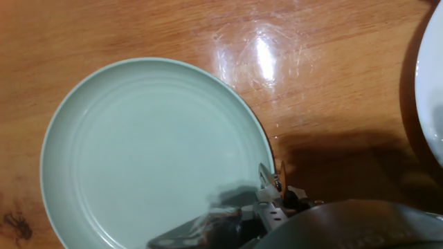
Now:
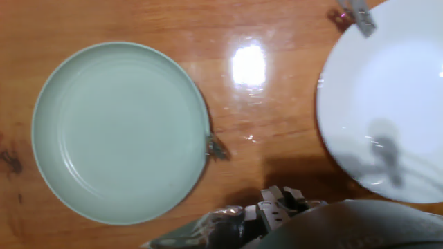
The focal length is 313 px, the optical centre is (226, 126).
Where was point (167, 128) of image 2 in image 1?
[202, 161]
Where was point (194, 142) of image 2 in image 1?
[240, 175]
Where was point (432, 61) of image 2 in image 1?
out of view
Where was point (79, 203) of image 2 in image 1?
out of view
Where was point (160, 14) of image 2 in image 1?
[173, 14]
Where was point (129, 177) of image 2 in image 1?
[163, 229]
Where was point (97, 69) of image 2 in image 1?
[104, 98]
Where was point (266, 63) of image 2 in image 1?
[323, 57]
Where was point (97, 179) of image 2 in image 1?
[123, 236]
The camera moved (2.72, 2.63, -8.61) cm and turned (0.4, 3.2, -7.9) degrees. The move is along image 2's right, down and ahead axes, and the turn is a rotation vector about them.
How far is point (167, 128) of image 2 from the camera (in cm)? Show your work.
Match in image 1: (202, 161)
Lens distortion: small
With the camera's turn undone = (202, 161) rotated by (-0.4, -3.2, 7.9) degrees = (180, 159)
Disparity in y = 159 - 128 = 31 px
Pixels from centre = 159 - 126 = 33 px
Depth = (focal length * move down - pixels from centre * move ahead) / disparity = (313 * 2.63 - 33 * (-8.61)) / 31 = (823.19 - (-284.13)) / 31 = 1107.32 / 31 = 35.7 cm
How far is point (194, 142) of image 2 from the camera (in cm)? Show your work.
Match in image 1: (240, 175)
Lens distortion: small
With the camera's turn undone = (240, 175) rotated by (-0.4, -3.2, 7.9) degrees = (216, 177)
Disparity in y = 177 - 142 = 35 px
Pixels from centre = 177 - 126 = 51 px
Depth = (focal length * move down - pixels from centre * move ahead) / disparity = (313 * 2.63 - 51 * (-8.61)) / 35 = (823.19 - (-439.11)) / 35 = 1262.3 / 35 = 36.1 cm
